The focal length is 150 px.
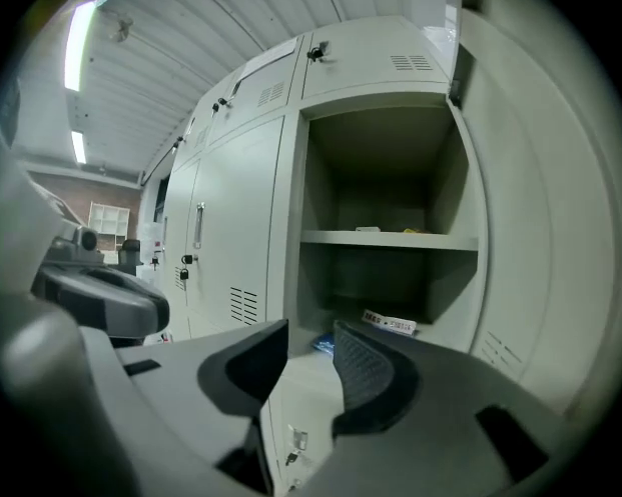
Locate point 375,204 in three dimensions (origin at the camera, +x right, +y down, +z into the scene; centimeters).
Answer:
(24.7, -17.0, 54.5)

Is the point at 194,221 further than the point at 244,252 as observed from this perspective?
Yes

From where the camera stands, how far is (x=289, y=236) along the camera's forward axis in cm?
21.1

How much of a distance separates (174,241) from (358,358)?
55.2cm

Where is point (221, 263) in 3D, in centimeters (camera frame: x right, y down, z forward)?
(-17.0, 2.9, 26.5)

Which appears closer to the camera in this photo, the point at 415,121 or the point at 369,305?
the point at 415,121

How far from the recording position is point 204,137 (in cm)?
34.7

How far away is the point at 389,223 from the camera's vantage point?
524mm

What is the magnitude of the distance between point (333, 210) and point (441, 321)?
0.45 metres

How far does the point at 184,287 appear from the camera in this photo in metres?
0.34

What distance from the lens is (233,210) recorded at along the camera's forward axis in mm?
255

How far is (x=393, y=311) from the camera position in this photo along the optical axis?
1.425ft

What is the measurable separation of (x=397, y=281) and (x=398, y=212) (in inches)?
10.09

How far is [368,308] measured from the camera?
1.513 ft

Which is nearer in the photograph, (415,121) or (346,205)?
(415,121)

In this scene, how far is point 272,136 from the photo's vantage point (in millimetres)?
227

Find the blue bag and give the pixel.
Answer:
(324, 342)

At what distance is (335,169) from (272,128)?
0.27 metres
